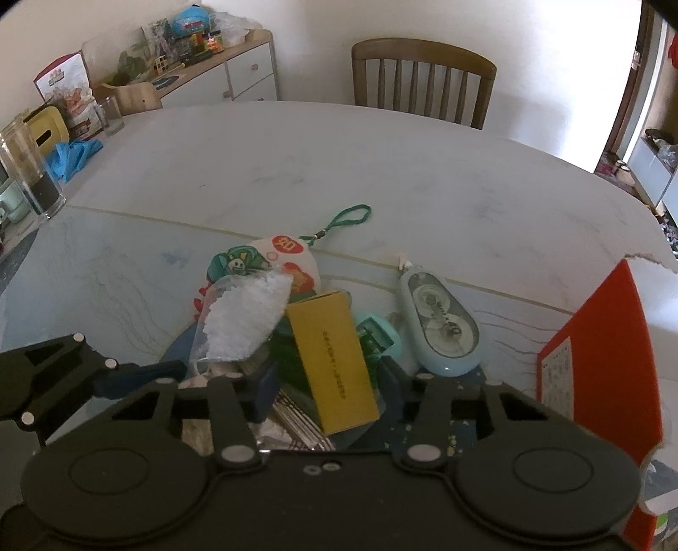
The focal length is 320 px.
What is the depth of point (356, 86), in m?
0.869
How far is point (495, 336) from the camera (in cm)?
20.6
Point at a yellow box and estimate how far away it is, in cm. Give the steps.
Pixel: (323, 328)
Endpoints: (305, 371), (362, 353)
Size in the image = sqrt((362 - 305)^2 + (371 - 353)^2) = 60 px
Real size ≈ 3.0 cm
Depth = focal length * real size / size in the image = 320 * 3.0 / 60 = 16.0 cm
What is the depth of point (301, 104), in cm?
44.8
